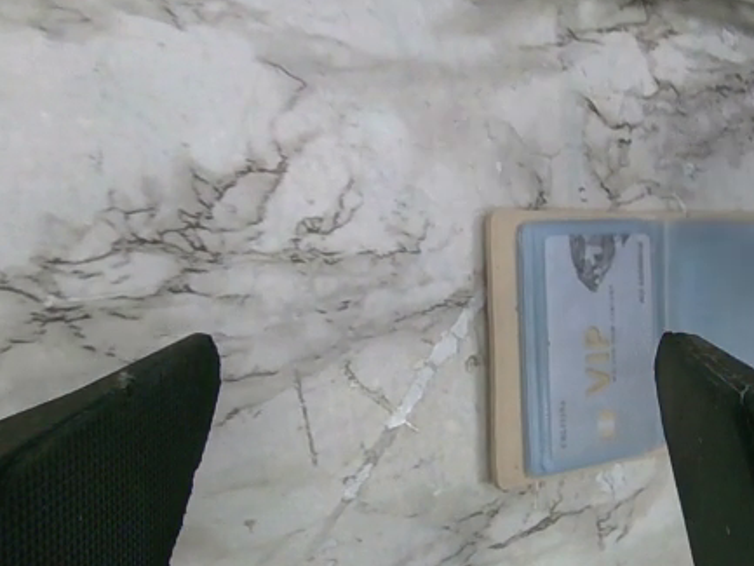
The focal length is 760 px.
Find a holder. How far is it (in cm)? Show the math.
Pixel: (636, 340)
Opposite edges: (631, 213), (635, 457)
Apparent size = √((635 − 631)² + (457 − 213)²) = 244 px
Real size ≈ 9.9 cm
Depth = focal length × real size ÷ apparent size = 760 × 9.9 ÷ 244 = 30.8 cm
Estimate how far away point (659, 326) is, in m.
0.314
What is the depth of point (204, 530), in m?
0.235
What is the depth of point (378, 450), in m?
0.263
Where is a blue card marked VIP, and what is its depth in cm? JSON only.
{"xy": [589, 352], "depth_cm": 29.4}
